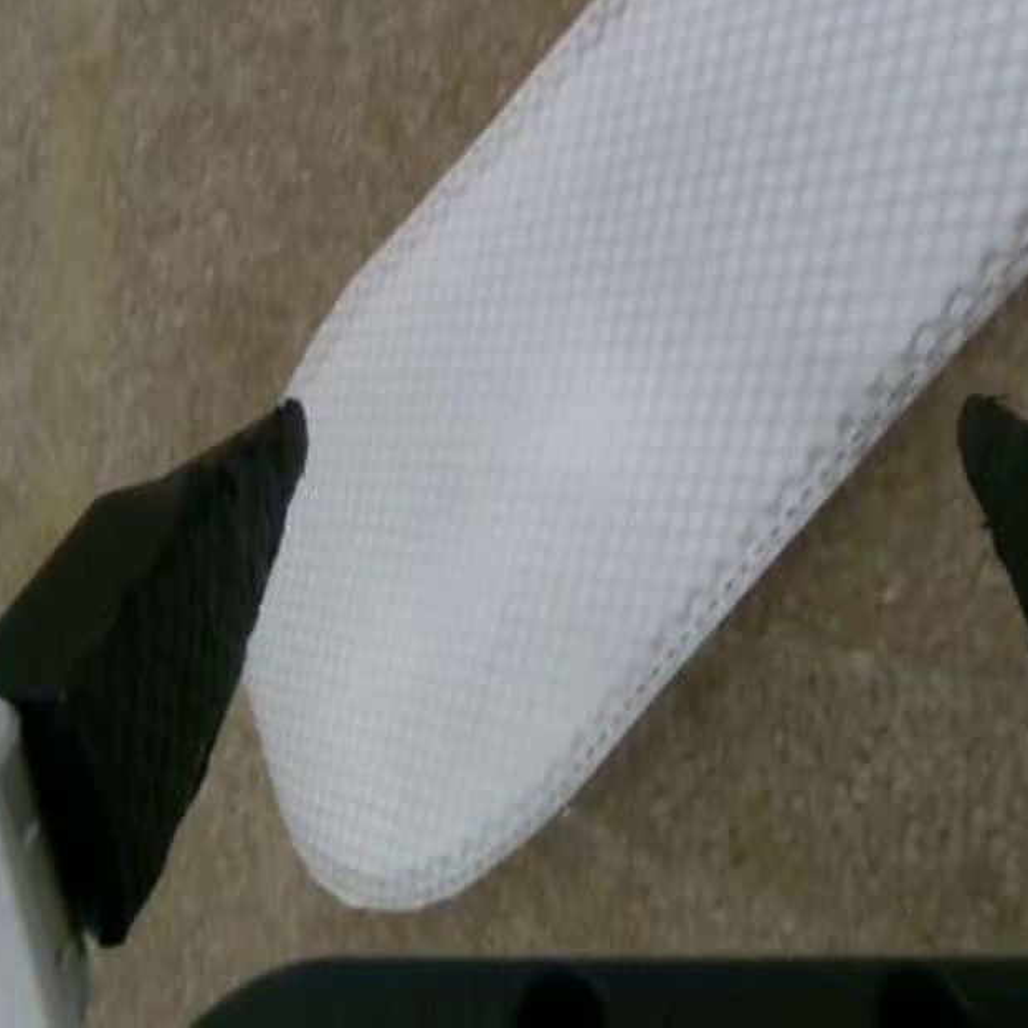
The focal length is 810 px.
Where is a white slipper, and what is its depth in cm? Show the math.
Pixel: (881, 58)
Endpoints: (532, 78), (898, 411)
Apparent size = √((898 - 532)² + (411 - 78)²) = 495 px
Real size ≈ 9.8 cm
Depth = focal length · real size / apparent size = 810 · 9.8 / 495 = 16.0 cm
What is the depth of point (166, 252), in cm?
26.2
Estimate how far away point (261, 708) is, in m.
0.22
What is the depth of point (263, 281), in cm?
23.7
